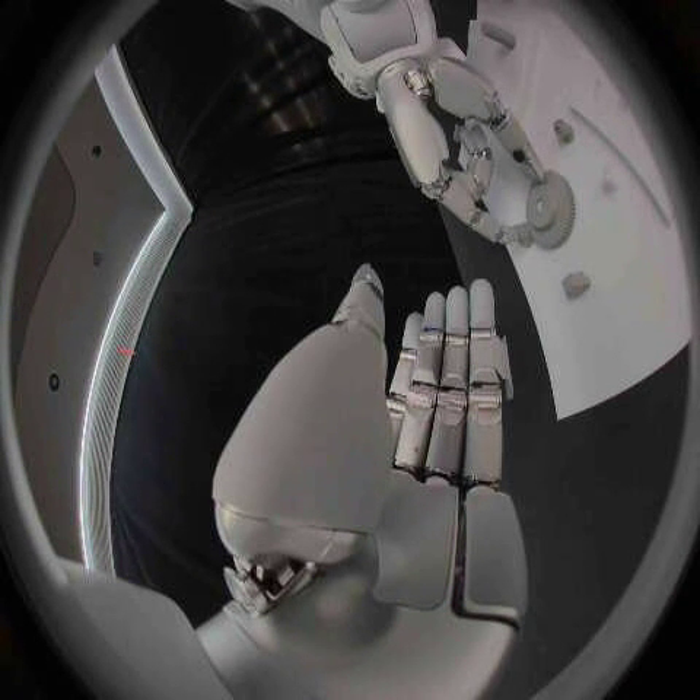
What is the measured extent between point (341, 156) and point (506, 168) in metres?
1.463

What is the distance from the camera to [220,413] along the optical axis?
634mm

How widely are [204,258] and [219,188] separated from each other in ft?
2.339

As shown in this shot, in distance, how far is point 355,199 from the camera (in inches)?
40.99

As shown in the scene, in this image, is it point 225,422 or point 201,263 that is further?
point 201,263

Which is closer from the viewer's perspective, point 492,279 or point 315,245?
point 492,279

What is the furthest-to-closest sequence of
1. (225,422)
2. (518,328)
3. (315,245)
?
(315,245) > (225,422) > (518,328)

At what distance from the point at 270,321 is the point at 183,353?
48.8 centimetres

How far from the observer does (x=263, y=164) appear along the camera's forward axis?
1192 mm

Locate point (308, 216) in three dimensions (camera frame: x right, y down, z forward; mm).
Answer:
(-253, -605, 995)

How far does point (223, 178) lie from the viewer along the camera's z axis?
3.822 ft

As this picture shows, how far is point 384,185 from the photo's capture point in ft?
3.572

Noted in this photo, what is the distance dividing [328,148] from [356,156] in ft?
0.712

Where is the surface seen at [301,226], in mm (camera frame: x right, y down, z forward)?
(-283, -539, 967)

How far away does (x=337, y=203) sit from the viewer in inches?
40.51

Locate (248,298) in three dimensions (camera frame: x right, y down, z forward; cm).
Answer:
(-47.5, -19.4, 81.1)

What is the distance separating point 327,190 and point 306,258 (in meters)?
0.522

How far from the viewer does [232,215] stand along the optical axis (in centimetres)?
108.7

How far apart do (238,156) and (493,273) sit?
1.779 metres

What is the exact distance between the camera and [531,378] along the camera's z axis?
178 mm

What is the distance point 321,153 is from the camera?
1195 mm

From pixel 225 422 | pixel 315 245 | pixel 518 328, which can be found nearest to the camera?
pixel 518 328
